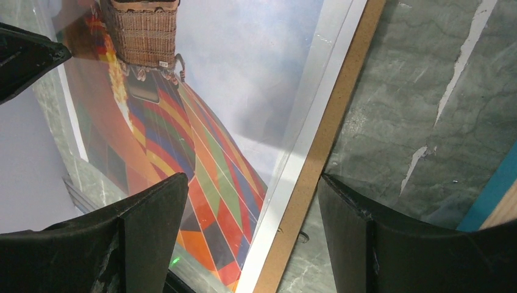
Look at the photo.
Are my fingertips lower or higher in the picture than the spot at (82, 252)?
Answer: higher
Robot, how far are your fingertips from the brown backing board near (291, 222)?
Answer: approx. 5.2 cm
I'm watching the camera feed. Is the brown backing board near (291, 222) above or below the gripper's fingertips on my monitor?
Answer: below
